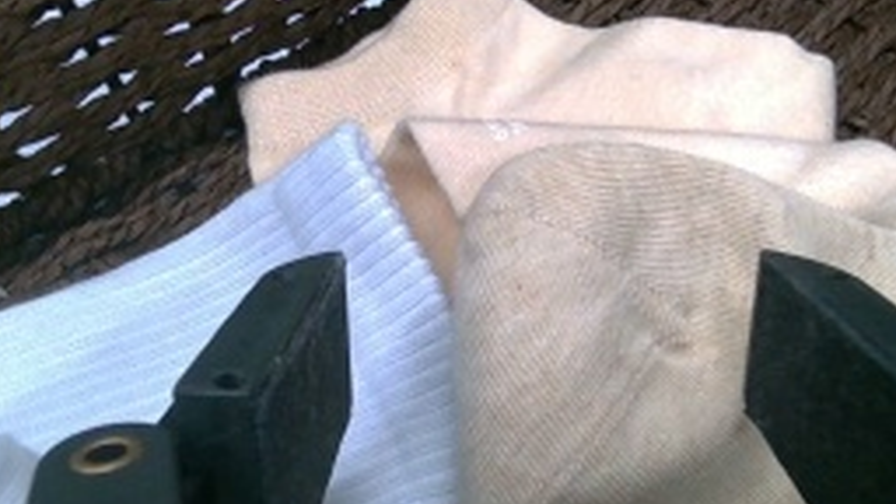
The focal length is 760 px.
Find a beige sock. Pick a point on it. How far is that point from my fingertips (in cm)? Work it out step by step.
Where the fingertips would meet: pixel (542, 309), depth ≈ 11.2 cm
Beige sock: pixel (474, 57), depth ≈ 16.4 cm
Forward = object depth - fingertip depth = 16.4 - 11.2 = 5.2 cm
Right of the fingertips ≈ -1.0 cm
Down from the fingertips ≈ -5.1 cm
Straight-line distance = sqrt(forward^2 + right^2 + down^2) = sqrt(5.2^2 + (-1.0)^2 + (-5.1)^2) = 7.4 cm
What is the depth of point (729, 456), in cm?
11.1
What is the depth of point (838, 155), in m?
0.14
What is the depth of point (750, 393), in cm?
11.1
